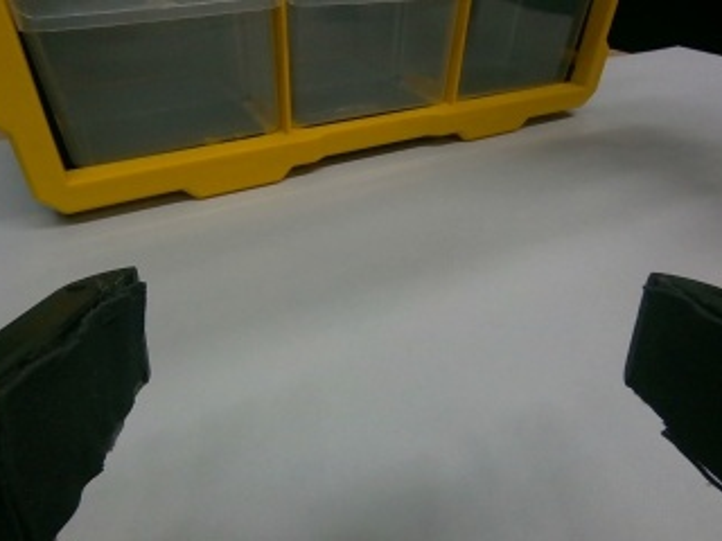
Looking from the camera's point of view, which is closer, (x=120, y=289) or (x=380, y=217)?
(x=120, y=289)

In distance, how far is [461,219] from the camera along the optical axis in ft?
0.876

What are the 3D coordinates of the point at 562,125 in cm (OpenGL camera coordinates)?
(15.6, 11.3, -38.6)

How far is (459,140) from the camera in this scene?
0.352 meters

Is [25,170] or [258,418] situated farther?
[25,170]

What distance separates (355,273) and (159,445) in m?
0.110

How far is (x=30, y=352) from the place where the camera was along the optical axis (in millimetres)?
60

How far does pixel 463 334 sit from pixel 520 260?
0.209 feet

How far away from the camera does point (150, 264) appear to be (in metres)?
0.224

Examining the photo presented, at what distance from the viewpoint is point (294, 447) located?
0.154 meters

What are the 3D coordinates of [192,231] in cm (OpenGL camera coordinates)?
(-8.6, 2.0, -24.8)

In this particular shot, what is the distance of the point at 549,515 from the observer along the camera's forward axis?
5.57 inches

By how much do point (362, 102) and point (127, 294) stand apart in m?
0.255

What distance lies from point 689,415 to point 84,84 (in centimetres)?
25.8

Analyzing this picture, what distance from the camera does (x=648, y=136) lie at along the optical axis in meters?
0.374

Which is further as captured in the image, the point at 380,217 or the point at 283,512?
the point at 380,217

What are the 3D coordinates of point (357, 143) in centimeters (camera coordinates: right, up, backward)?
(-0.2, 8.1, -31.1)

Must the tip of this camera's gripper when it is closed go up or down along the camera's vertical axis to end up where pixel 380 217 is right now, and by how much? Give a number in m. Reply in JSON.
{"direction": "up", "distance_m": 0.036}

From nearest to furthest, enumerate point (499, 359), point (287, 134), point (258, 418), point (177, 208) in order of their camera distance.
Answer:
point (258, 418) → point (499, 359) → point (177, 208) → point (287, 134)

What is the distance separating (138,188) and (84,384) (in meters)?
0.209

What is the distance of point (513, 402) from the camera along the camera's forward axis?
0.566 feet

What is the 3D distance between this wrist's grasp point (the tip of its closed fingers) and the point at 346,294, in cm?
10.1

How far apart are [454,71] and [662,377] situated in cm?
28.2

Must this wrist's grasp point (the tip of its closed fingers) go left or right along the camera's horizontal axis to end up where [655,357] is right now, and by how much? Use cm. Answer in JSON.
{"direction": "right", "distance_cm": 4.6}

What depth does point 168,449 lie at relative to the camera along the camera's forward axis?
15.0cm

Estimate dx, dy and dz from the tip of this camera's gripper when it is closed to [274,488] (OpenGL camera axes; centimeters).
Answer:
(-3.0, -5.7, -2.9)

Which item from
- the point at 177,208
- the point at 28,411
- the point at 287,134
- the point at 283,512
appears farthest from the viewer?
the point at 287,134
